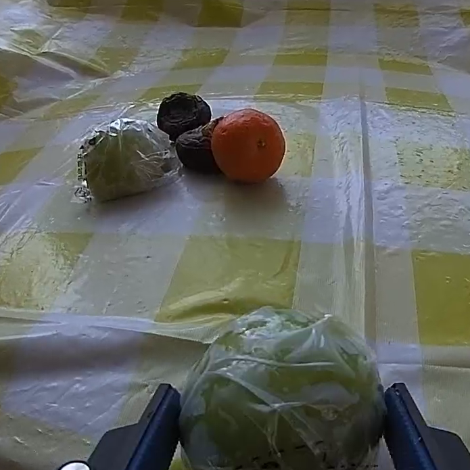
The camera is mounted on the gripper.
A robot must accept the correct claim about distance to the camera. Which does it accept: the plastic-wrapped green fruit near (280,404) is nearer or the orange near (247,138) is nearer?
The plastic-wrapped green fruit is nearer.
Scanning this photo from top to bottom, which do you reach first, the orange near (247,138) or the plastic-wrapped green fruit near (280,404)?
The orange.
